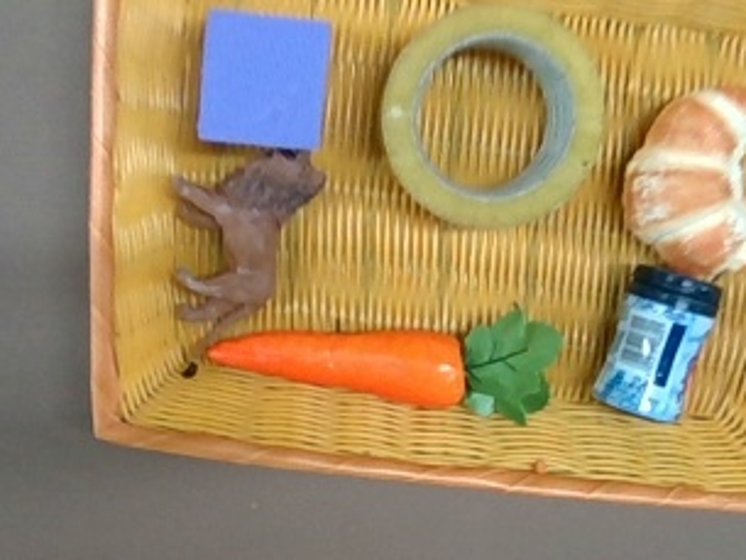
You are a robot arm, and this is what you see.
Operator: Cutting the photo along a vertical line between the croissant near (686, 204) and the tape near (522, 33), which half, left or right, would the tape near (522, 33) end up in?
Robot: left
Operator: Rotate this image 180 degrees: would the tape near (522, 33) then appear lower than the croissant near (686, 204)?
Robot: yes
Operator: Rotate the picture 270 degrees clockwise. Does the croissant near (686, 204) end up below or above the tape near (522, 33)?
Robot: above
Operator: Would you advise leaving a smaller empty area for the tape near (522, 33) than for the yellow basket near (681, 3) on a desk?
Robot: yes
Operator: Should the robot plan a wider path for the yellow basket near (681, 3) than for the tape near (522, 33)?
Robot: yes
